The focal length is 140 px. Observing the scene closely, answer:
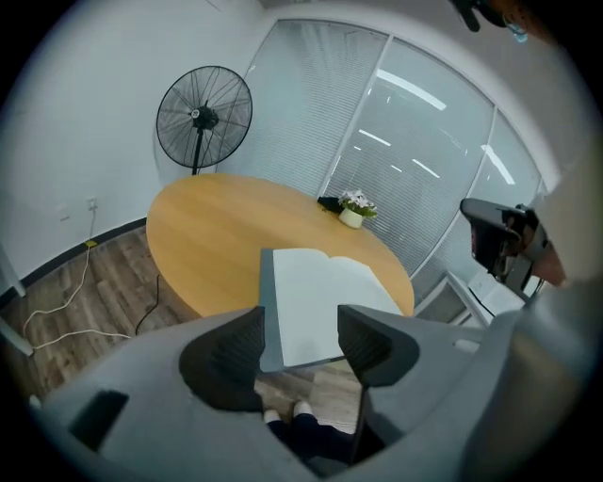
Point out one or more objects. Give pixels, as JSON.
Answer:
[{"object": "black pedestal fan", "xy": [203, 112]}]

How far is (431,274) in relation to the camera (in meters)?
1.05

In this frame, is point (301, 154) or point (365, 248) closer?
point (365, 248)

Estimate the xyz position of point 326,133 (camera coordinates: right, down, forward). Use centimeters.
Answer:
(17.5, -76.6, 90.2)

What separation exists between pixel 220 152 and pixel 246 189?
750 mm

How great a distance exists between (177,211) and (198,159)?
1.00 meters

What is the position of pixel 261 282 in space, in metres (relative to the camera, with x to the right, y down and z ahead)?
(-0.065, 0.073, 0.214)

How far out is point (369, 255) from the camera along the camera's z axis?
487 millimetres

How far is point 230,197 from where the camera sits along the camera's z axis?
43.8 cm

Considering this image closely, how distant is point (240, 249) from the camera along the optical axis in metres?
0.26

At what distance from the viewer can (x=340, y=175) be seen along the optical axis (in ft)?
3.29

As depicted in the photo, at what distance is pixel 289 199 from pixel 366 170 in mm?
656

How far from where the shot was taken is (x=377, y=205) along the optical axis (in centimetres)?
101.0

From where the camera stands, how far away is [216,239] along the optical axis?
0.25 metres

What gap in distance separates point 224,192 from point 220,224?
0.22 metres

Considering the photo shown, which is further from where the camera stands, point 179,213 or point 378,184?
point 378,184

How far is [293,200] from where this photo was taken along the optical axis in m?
0.70

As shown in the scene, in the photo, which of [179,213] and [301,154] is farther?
[301,154]
